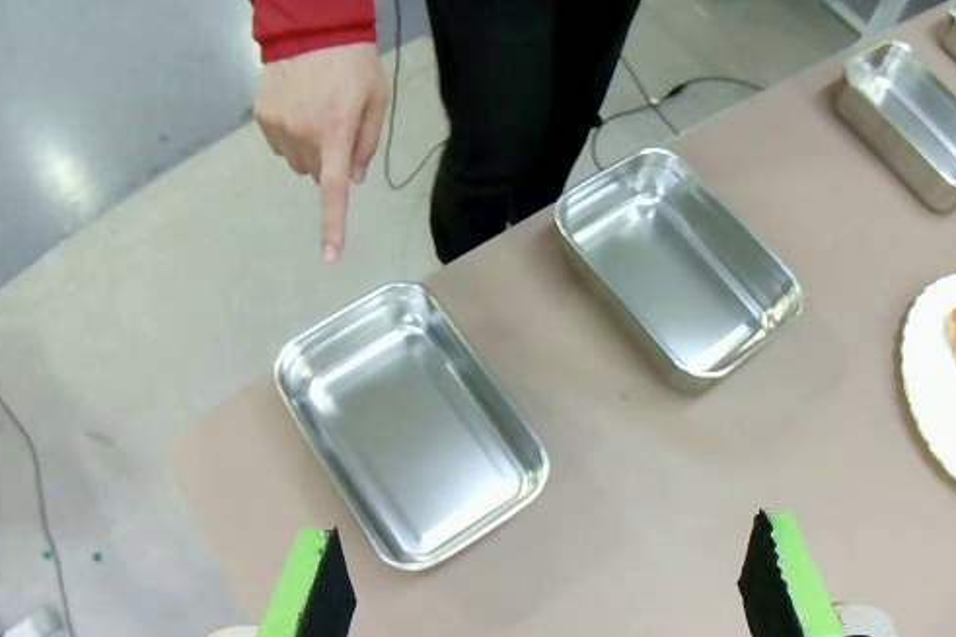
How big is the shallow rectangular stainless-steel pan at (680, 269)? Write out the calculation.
True size ~ 18.5 cm
Edges: (602, 172), (750, 351)
Size in the image = sqrt((750 - 602)**2 + (351 - 172)**2) = 232 px
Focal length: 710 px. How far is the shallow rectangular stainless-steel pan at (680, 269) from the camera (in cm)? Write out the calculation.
Distance from the camera = focal length * true size / size in the image = 710 * 18.5 / 232 = 56.6 cm
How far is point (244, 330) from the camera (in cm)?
153.2
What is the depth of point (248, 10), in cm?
195.8
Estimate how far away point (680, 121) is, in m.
1.774
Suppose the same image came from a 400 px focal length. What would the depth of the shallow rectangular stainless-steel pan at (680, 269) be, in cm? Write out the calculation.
Distance from the camera = focal length * true size / size in the image = 400 * 18.5 / 232 = 31.9 cm
